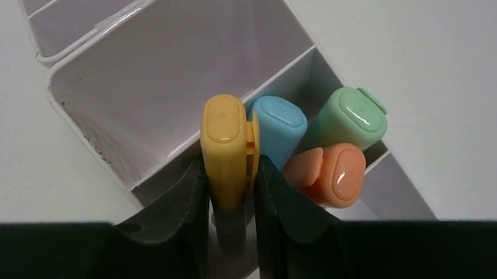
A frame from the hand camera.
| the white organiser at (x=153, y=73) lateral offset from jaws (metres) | 0.04 to the left |
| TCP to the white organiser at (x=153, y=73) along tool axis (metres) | 0.04 |
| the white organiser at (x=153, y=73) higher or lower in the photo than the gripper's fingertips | higher |
